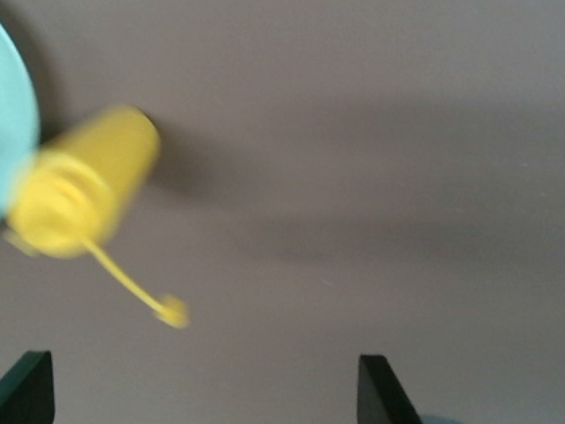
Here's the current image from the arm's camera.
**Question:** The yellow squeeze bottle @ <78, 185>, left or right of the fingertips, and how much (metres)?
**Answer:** left 0.064

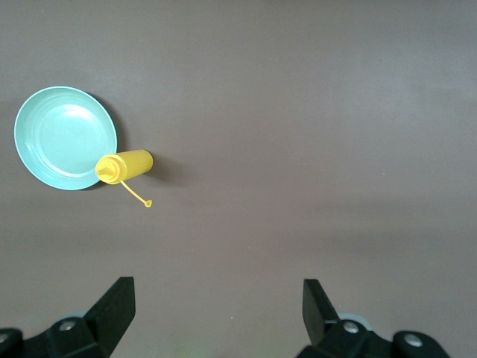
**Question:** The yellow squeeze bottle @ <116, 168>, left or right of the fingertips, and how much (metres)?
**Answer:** left 0.174

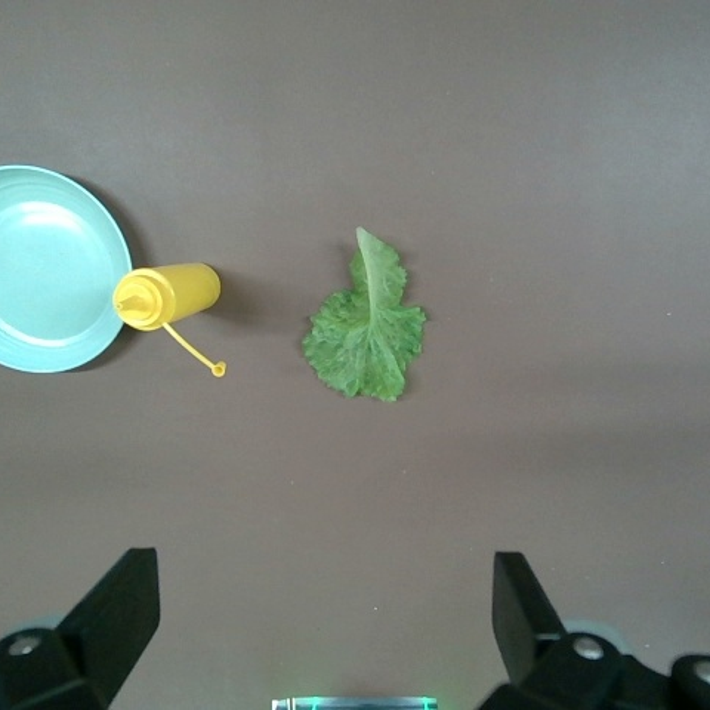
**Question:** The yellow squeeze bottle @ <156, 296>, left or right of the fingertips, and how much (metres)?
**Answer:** left 0.147

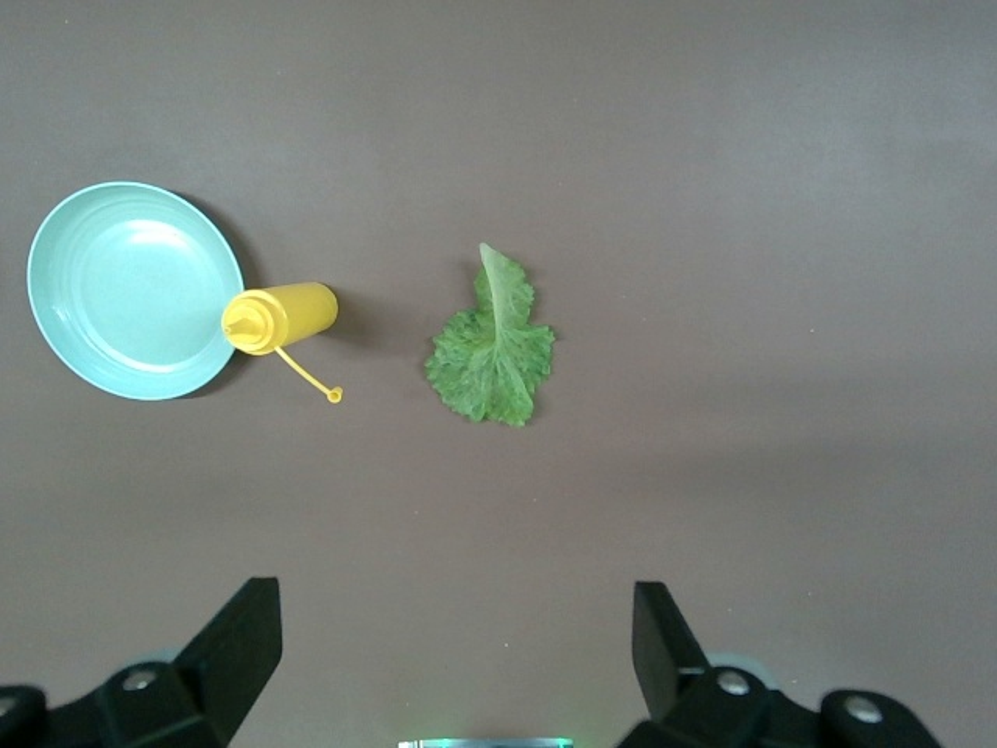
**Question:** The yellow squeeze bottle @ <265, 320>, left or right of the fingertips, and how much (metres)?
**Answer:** left 0.155

